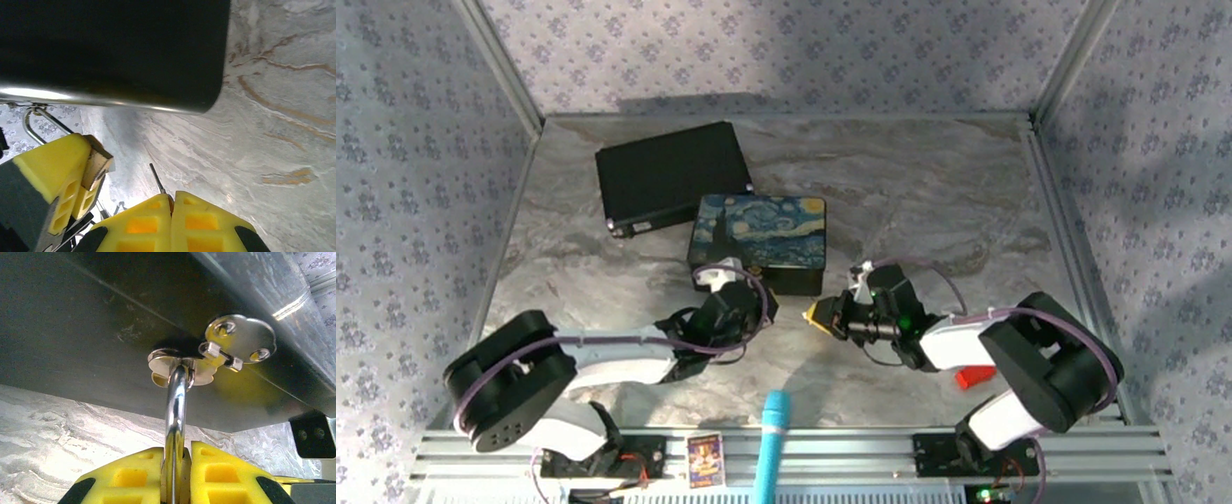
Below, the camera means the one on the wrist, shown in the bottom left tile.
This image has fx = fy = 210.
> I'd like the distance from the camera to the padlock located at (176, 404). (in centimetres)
6.7 centimetres.
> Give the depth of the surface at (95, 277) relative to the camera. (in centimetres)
4.8 centimetres.
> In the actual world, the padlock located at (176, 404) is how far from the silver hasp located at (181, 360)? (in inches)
0.6 inches.
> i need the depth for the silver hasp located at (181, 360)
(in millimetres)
72 millimetres.
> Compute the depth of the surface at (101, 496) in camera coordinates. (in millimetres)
55 millimetres.
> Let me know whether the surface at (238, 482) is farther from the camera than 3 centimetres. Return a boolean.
True
